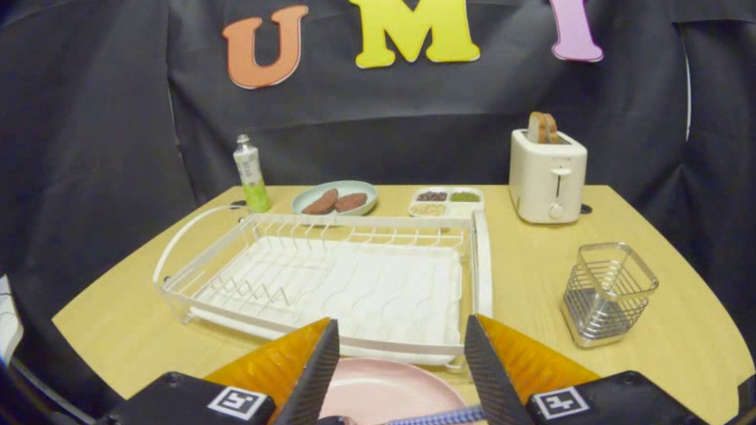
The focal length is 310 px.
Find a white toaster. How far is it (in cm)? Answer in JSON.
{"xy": [547, 163], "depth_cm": 50.0}
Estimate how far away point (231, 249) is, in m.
0.511
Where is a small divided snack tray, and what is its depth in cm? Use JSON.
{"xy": [441, 201], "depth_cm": 68.6}
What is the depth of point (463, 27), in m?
0.700
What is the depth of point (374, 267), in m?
0.453
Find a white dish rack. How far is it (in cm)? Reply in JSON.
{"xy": [382, 273], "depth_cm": 43.9}
